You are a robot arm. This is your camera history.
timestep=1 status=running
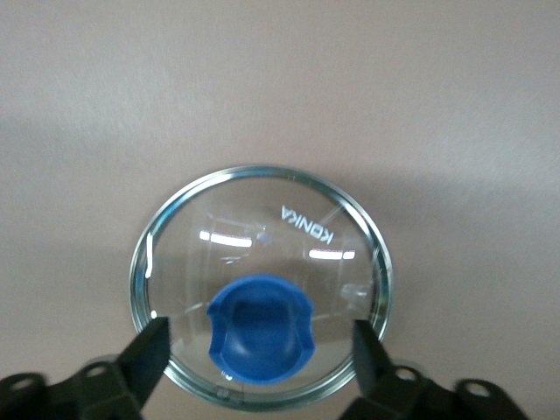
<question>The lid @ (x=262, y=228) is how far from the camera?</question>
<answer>approximately 222 mm</answer>
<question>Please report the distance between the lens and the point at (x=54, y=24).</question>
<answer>approximately 197 mm</answer>
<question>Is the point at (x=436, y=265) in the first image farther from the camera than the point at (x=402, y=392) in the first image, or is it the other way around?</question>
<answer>the point at (x=436, y=265) in the first image</answer>
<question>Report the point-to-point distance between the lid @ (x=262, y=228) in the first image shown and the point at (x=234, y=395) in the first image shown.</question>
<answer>approximately 123 mm</answer>
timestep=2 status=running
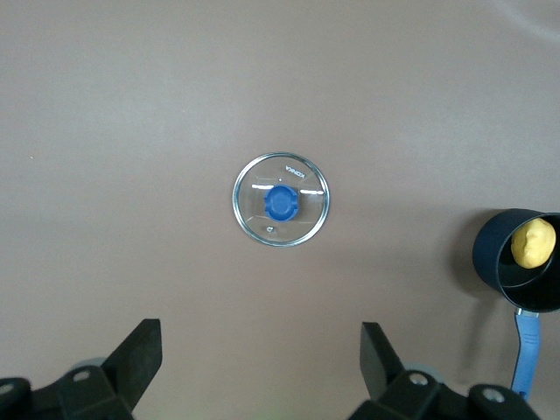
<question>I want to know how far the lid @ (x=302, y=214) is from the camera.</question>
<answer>approximately 620 mm</answer>
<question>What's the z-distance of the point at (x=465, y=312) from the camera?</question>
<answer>approximately 649 mm</answer>
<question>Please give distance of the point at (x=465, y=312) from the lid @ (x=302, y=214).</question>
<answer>approximately 371 mm</answer>
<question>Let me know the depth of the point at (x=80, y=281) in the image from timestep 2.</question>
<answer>approximately 641 mm</answer>
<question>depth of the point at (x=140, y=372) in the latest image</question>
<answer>approximately 130 mm</answer>
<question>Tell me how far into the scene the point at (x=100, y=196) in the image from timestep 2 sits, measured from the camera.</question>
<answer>approximately 616 mm</answer>
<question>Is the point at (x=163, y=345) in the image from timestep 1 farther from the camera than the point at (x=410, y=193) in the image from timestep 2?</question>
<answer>no</answer>
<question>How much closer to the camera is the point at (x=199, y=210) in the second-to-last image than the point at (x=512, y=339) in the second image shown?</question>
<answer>439 mm</answer>
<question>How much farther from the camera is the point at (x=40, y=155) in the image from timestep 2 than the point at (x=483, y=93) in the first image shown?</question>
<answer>390 mm</answer>
